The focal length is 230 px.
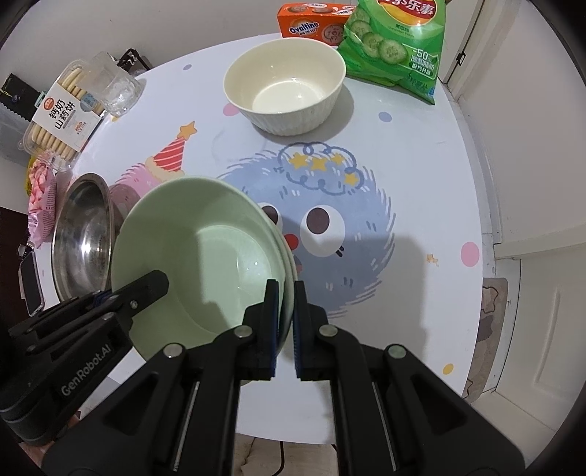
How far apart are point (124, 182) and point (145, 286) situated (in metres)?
0.21

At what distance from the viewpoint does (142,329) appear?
11.2cm

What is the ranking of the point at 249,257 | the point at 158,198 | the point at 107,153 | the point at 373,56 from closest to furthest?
the point at 158,198, the point at 249,257, the point at 373,56, the point at 107,153

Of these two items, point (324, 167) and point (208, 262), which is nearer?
point (208, 262)

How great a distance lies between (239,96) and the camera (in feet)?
0.64

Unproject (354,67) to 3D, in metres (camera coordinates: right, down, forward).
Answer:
(0.080, -0.182, 0.195)

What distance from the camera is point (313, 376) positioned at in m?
0.07

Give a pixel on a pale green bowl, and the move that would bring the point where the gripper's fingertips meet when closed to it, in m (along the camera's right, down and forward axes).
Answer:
[205,256], offset (-0.056, -0.018, 0.023)

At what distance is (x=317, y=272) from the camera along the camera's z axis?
0.616 feet

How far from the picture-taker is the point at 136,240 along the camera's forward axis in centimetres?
12.1

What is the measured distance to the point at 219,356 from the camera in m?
0.06

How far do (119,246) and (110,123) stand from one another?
350mm

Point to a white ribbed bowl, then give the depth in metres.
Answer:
(286, 84), 0.226 metres

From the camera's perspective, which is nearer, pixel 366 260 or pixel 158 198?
pixel 158 198

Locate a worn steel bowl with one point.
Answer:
(82,234)

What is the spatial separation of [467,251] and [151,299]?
266 mm

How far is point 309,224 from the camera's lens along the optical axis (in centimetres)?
19.6

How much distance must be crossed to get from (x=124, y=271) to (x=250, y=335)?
10.0 cm

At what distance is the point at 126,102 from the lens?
0.27 m

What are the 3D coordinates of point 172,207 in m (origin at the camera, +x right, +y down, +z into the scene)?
(-0.070, -0.014, 0.128)
